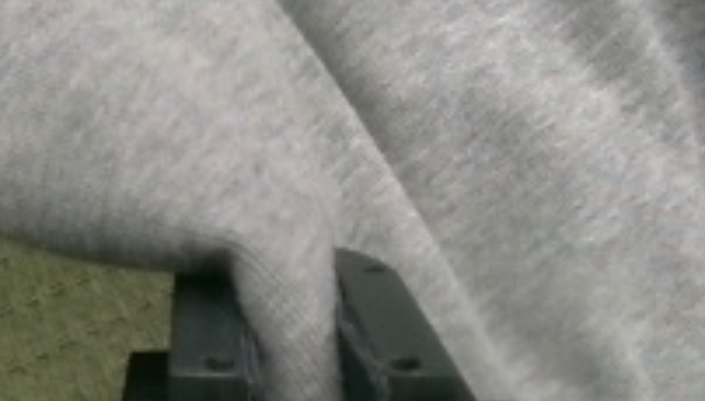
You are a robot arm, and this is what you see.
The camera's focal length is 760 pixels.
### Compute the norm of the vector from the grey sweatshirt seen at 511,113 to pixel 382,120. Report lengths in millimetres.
approximately 24 mm

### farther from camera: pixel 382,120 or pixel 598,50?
pixel 598,50

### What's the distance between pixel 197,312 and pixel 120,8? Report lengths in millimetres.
approximately 37 mm

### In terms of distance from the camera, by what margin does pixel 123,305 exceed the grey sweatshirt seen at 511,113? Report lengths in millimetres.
approximately 194 mm

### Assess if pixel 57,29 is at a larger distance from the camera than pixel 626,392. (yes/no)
no

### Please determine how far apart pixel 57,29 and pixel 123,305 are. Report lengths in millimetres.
approximately 257 mm

